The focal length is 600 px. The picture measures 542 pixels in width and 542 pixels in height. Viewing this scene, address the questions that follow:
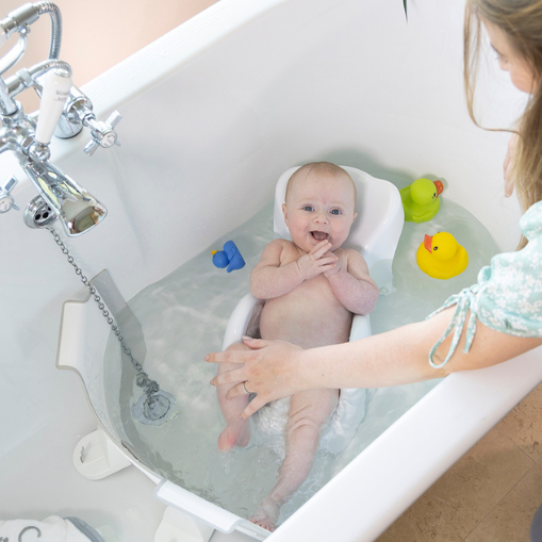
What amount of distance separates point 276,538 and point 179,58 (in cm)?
92

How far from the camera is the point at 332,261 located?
52.1 inches

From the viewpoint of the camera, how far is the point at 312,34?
1.35 meters

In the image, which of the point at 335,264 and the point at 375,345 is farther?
the point at 335,264

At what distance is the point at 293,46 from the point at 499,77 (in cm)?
46

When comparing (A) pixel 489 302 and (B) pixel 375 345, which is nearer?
(A) pixel 489 302

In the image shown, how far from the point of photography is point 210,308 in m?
1.46

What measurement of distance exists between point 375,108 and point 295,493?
939 mm

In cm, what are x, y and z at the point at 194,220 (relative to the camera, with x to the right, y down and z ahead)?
(-19, -12, 145)

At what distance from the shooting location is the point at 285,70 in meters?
1.38

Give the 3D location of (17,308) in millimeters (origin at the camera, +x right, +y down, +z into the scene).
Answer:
(-496, 73, 1171)

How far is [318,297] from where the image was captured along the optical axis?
1.34 m

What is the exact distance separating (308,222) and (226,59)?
0.39 meters

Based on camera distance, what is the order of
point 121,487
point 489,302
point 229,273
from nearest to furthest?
1. point 489,302
2. point 121,487
3. point 229,273

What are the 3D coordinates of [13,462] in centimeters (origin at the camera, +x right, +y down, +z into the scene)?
(-55, 41, 128)

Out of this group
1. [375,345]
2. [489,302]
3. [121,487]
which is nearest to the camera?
[489,302]

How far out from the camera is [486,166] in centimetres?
143

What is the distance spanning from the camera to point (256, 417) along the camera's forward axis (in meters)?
1.20

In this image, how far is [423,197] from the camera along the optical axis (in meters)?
1.48

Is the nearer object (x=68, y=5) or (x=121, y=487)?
(x=121, y=487)

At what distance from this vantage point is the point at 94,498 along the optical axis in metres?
1.24

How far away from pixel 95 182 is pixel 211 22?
16.5 inches

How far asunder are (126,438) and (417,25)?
1.11m
